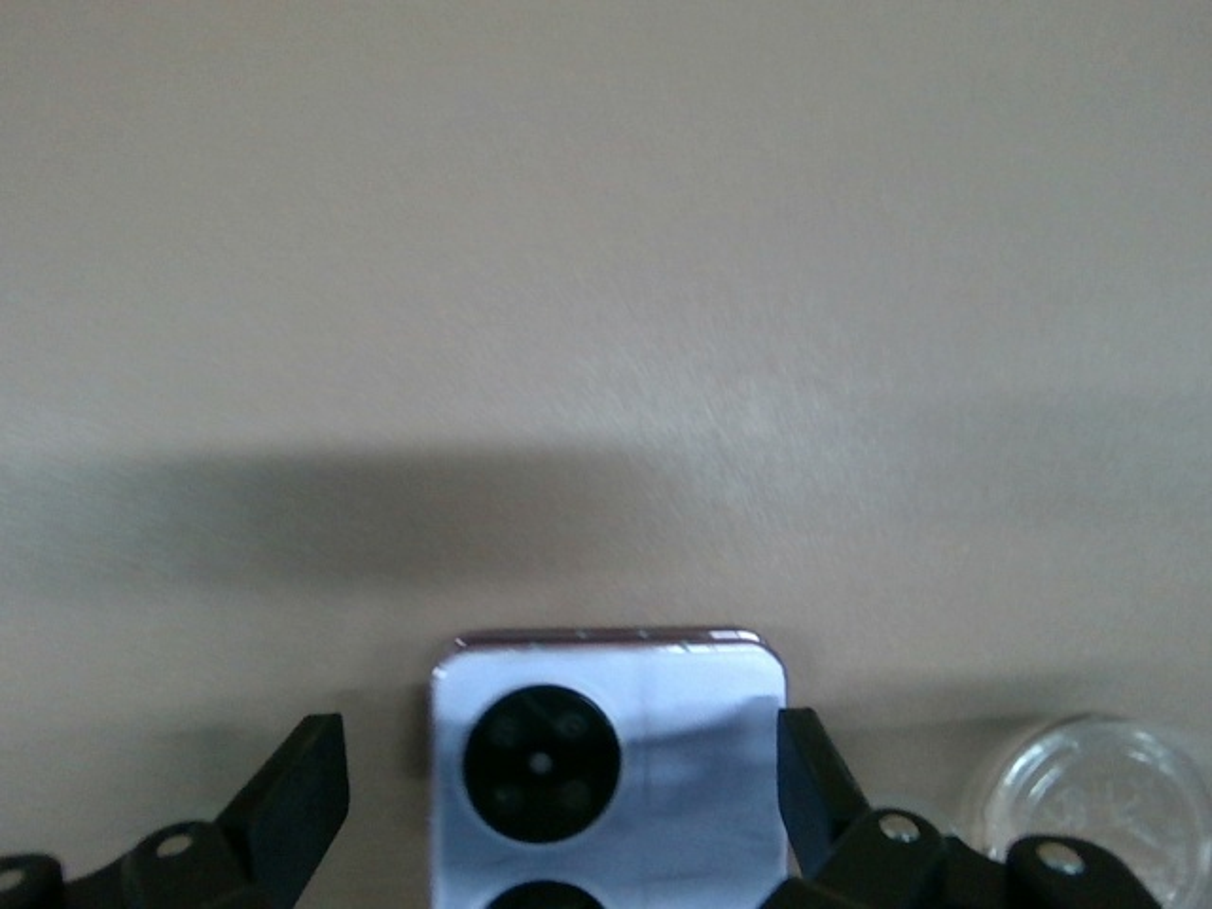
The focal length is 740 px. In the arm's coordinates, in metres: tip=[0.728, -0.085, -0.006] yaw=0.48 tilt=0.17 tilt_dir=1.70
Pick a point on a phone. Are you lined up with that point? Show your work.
Phone: at (565, 760)
Going straight down, the gripper lands at: (562, 724)
Gap right in the image: about 0.000 m
Gap up in the image: about -0.006 m
Image right, in the arm's axes = (cos(yaw), sin(yaw)) = (cos(0.48), sin(0.48)) = (0.887, 0.462)
Image up, in the arm's axes = (-sin(yaw), cos(yaw)) = (-0.462, 0.887)
Move = gap right * image right + gap up * image up = 0.000 * (0.887, 0.462) + (-0.006) * (-0.462, 0.887) = (0.003, -0.005) m
New position = tip + move = (0.728, -0.085) + (0.003, -0.005) = (0.731, -0.090) m
Distance to move = sqrt(0.003^2 + (-0.005)^2) = 0.006 m
Lined up (within 0.02 m)? 0.006 < 0.02, so yes
